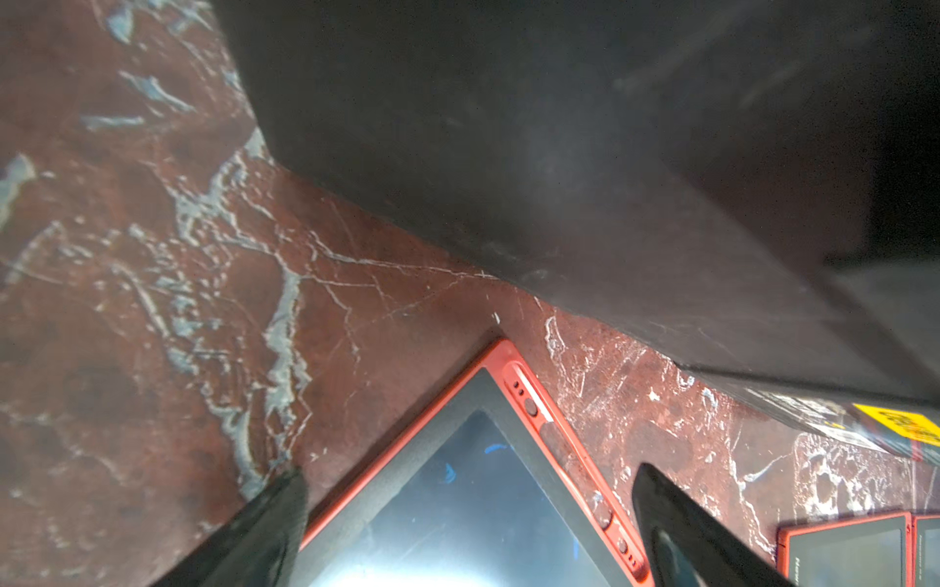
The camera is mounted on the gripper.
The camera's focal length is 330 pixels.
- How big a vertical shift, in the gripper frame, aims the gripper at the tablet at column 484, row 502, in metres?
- down by 0.036 meters
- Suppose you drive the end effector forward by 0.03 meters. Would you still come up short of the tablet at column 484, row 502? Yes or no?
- no
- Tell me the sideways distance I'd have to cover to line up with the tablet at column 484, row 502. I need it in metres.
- right by 0.006 meters
